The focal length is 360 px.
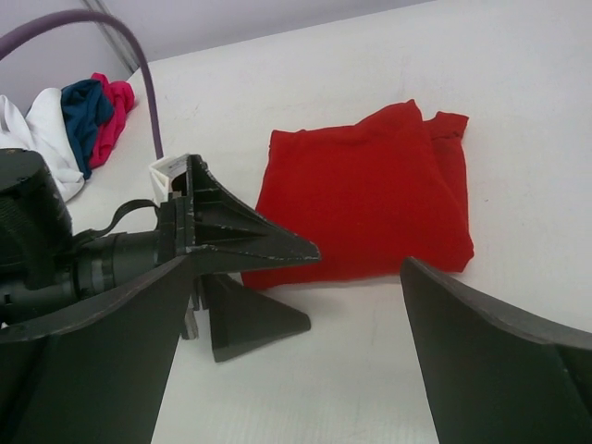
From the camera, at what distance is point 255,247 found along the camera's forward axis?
0.764 ft

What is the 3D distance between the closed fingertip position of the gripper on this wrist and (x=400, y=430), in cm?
15.0

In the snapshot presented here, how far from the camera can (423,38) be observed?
522 mm

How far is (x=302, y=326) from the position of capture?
0.290 m

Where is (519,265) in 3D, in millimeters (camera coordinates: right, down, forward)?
(167, 29, 268)

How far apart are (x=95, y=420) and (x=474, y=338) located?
0.092 m

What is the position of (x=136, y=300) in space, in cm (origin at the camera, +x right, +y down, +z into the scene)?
(-4.5, 2.0, 10.0)

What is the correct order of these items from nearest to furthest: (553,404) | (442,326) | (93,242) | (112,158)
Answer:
(553,404) < (442,326) < (93,242) < (112,158)

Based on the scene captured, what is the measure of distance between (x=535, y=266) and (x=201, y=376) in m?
0.270

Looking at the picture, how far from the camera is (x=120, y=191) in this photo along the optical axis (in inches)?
19.84

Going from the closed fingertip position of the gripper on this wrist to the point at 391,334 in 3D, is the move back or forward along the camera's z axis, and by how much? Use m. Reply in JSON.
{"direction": "forward", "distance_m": 0.116}

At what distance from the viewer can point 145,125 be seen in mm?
620

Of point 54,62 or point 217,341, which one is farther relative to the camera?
point 54,62

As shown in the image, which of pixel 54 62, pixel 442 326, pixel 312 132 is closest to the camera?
pixel 442 326

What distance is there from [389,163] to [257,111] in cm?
27.1

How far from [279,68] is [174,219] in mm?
434

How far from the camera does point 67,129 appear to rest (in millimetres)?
537

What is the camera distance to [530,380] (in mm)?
68

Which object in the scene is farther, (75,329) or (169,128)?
(169,128)

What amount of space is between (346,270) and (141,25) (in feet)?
2.615

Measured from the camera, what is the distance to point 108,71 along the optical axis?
2.711 ft

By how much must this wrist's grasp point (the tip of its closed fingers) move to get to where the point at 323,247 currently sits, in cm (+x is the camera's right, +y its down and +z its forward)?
(2.2, -0.1, 14.2)

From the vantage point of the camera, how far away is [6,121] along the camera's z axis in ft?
1.708

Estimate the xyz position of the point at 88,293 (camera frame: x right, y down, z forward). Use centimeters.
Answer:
(-13.5, 4.3, 23.1)

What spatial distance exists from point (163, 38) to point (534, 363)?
92.5 cm

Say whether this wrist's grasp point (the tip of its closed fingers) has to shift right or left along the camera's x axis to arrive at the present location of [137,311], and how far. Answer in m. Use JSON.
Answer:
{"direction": "left", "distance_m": 0.043}

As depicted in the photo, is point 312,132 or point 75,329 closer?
point 75,329
